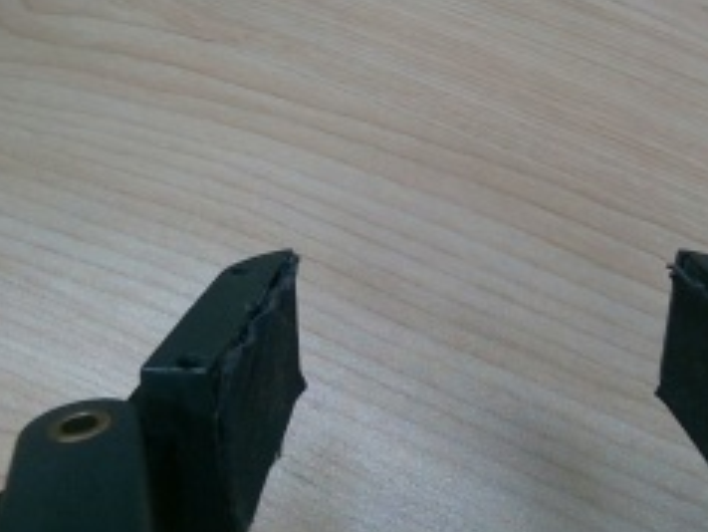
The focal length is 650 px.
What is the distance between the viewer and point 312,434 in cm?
13.3

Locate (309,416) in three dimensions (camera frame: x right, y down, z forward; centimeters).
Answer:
(-0.9, 3.1, 13.5)

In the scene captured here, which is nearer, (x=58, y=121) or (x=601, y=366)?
(x=601, y=366)

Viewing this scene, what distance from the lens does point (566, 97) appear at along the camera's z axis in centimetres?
18.3

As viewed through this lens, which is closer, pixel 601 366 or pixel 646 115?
pixel 601 366

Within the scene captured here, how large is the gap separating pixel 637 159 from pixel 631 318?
0.165 feet

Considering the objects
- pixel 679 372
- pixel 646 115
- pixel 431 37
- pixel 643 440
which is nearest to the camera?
pixel 679 372

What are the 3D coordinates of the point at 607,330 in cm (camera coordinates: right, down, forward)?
(5.8, 1.5, 14.2)

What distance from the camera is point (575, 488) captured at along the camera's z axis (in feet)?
0.408

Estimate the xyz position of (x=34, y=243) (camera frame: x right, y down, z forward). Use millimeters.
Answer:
(-75, -5, 162)

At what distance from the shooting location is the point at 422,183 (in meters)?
0.167

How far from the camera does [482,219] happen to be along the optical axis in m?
0.160

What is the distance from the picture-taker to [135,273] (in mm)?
156

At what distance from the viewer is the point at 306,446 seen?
0.433 ft

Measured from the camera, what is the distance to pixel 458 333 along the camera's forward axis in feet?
0.471

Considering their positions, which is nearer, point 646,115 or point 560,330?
point 560,330

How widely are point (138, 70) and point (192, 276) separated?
2.93 inches

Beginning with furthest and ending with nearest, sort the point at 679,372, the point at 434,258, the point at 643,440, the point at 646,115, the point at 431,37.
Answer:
the point at 431,37, the point at 646,115, the point at 434,258, the point at 643,440, the point at 679,372

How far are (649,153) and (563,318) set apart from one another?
6.0cm

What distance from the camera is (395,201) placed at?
164 millimetres

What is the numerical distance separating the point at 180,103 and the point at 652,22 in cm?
15.0

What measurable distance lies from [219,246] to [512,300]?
0.231 feet

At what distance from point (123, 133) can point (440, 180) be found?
0.086m
